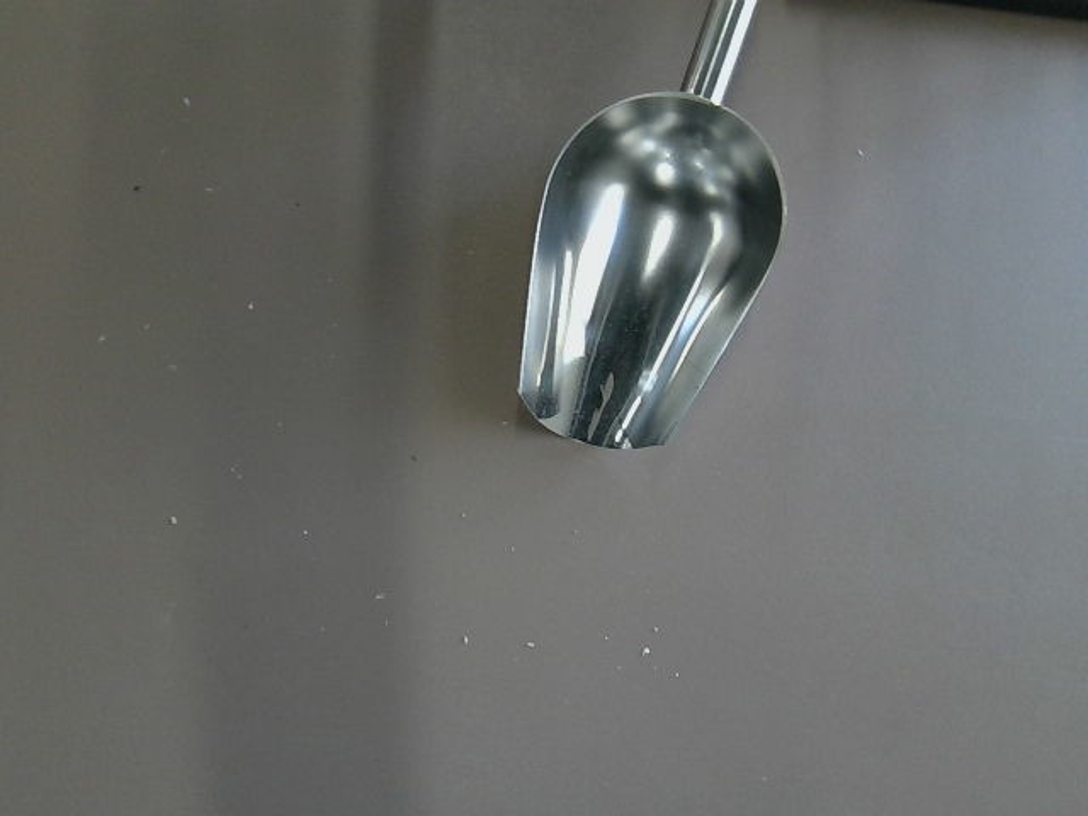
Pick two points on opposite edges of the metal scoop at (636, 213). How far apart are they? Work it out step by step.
Physical span ≈ 9.5 cm
Edges: (545, 190), (776, 248)
Span in the image = √((776 − 545)² + (248 − 190)²) = 238 px
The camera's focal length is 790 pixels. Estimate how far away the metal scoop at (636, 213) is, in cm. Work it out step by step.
Depth = focal length × physical span / span in the image = 790 × 9.5 / 238 = 31.5 cm
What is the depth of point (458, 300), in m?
0.35
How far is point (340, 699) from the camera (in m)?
0.34
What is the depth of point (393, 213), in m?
0.34
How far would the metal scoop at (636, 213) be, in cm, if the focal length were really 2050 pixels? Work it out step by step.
Depth = focal length × physical span / span in the image = 2050 × 9.5 / 238 = 81.8 cm
